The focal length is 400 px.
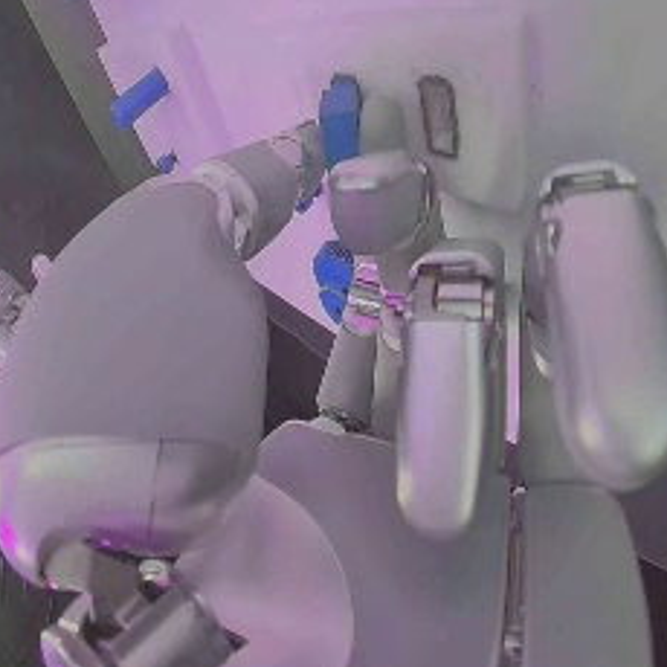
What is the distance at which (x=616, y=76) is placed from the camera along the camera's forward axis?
7.2 cm

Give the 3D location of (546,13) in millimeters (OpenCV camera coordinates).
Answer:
(53, -57, 72)

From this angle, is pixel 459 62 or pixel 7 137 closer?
pixel 459 62

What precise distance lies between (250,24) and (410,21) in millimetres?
82

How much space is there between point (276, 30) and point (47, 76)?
1047mm

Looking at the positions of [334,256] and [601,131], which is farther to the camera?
[334,256]

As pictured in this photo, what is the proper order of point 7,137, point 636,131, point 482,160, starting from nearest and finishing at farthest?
point 636,131 < point 482,160 < point 7,137

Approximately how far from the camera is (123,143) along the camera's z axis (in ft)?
1.506

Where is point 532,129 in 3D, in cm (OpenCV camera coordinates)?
(5.7, -4.3, 9.7)

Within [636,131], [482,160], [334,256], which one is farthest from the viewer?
[334,256]

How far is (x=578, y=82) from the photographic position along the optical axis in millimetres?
79

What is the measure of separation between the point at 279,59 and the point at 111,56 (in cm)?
21.3

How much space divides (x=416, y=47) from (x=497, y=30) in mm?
26

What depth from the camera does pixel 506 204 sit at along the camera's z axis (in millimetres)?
114

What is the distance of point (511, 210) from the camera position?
0.376ft

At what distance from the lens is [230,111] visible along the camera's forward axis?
0.201m

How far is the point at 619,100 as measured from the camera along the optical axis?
0.075 m

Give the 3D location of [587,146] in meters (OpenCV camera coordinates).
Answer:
(0.070, -0.036, 0.089)

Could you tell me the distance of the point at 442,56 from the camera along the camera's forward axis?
9.3 centimetres

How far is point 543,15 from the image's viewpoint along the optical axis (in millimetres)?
73

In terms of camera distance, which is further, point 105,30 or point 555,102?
point 105,30

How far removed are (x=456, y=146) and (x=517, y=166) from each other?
2.0 cm

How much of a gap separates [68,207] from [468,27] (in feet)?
4.138
